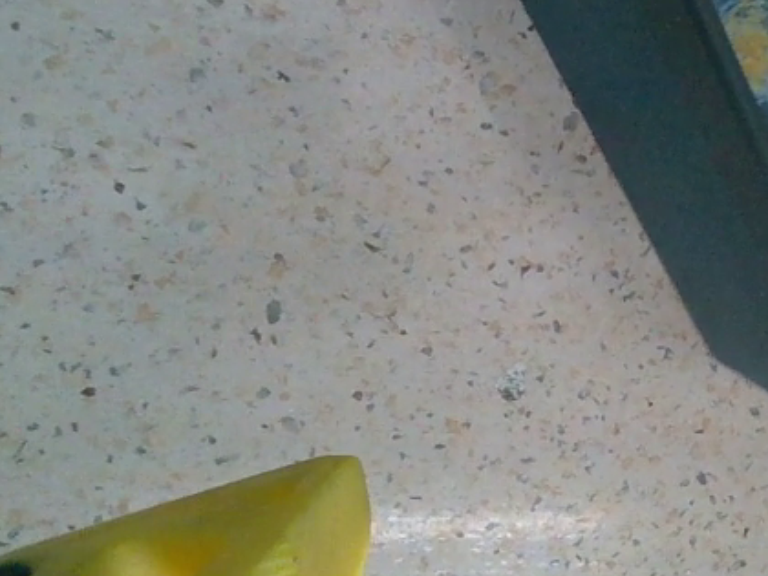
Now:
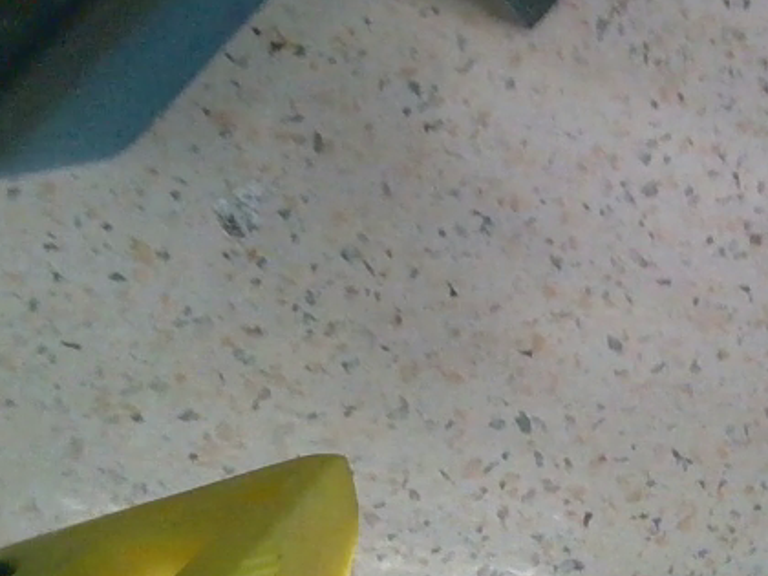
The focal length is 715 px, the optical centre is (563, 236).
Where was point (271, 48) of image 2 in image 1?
[522, 271]
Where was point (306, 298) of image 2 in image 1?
[558, 431]
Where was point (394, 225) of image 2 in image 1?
[609, 369]
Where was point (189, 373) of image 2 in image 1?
[489, 498]
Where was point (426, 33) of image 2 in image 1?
[619, 236]
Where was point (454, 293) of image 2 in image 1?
[651, 404]
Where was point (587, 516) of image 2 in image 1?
[746, 529]
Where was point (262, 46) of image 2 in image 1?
[516, 271]
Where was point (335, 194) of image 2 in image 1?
[571, 358]
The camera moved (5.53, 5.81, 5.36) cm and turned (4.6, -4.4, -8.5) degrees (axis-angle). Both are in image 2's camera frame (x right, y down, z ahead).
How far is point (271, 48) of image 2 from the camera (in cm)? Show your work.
In image 1: (522, 271)
Lens distortion: small
Corrected for the turn = (522, 271) rotated by (-4.6, 4.4, 8.5) degrees = (568, 326)
Disparity in x = 568 − 271 = 297 px
Pixels from centre = 568 − 563 = 5 px
Depth = (focal length × move right − pixels from centre × move ahead) / disparity = (715 × 5.53 − 5 × 5.36) / 297 = (3953.95 − 26.8) / 297 = 3927.15 / 297 = 13.2 cm
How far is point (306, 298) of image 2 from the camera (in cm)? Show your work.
In image 1: (558, 431)
Lens distortion: small
Corrected for the turn = (558, 431) rotated by (-4.6, 4.4, 8.5) degrees = (579, 495)
Disparity in x = 579 − 306 = 273 px
Pixels from centre = 579 − 563 = 16 px
Depth = (focal length × move right − pixels from centre × move ahead) / disparity = (715 × 5.53 − 16 × 5.36) / 273 = (3953.95 − 85.76) / 273 = 3868.19 / 273 = 14.2 cm
